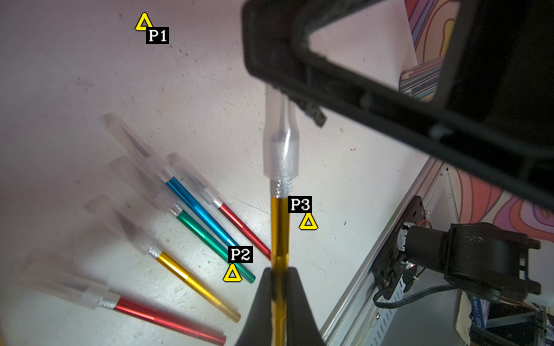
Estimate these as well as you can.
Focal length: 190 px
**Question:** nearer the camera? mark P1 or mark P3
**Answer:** mark P1

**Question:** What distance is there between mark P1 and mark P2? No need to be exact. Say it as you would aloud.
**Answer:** eight inches

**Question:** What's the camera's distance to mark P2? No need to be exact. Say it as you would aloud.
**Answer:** seven inches

